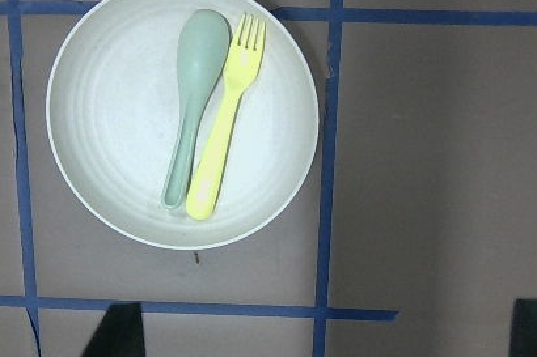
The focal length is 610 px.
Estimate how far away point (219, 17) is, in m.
0.43
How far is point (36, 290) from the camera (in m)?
0.50
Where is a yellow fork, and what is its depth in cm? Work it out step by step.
Location: (242, 59)
Edges: (197, 219), (256, 17)
Apparent size = sqrt((256 - 197)^2 + (219 - 17)^2) = 210 px
True size ≈ 15.6 cm
Depth = focal length * true size / apparent size = 610 * 15.6 / 210 = 45.3 cm
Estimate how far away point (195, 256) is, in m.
0.49
